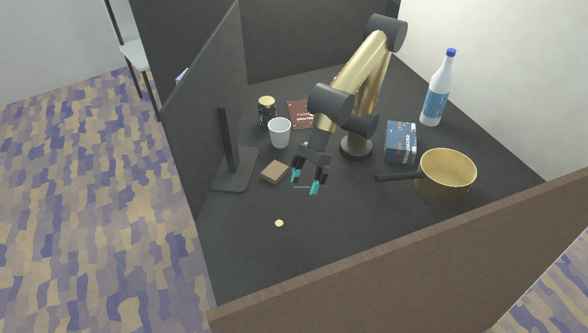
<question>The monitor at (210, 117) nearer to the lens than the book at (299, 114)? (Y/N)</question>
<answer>Y</answer>
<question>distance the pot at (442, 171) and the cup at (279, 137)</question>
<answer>around 1.9 feet</answer>
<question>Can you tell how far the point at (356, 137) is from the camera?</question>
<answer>around 4.1 feet</answer>
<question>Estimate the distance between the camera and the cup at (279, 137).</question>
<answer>around 4.3 feet</answer>
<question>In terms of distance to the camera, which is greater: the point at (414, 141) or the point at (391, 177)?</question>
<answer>the point at (414, 141)</answer>
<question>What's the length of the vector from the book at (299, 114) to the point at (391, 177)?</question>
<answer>around 1.7 feet</answer>
